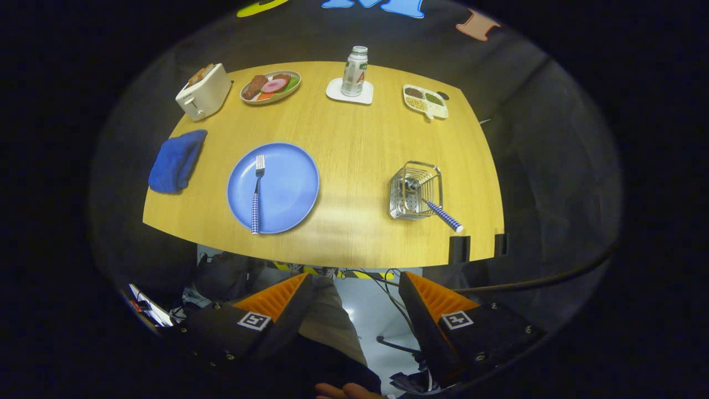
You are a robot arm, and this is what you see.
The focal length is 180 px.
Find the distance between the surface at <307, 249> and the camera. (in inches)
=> Around 13.4 inches.
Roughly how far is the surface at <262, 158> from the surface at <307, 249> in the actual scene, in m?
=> They're about 0.245 metres apart.
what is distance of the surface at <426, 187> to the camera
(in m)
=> 0.377 metres.
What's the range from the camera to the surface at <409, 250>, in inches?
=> Approximately 14.5 inches.
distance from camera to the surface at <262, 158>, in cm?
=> Approximately 34.7 centimetres.
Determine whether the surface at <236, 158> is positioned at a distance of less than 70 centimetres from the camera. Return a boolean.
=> True
